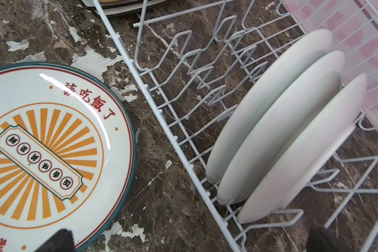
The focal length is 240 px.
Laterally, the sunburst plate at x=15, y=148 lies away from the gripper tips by 0.18m to the left.
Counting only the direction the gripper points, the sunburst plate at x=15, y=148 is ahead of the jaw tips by 0.15m.
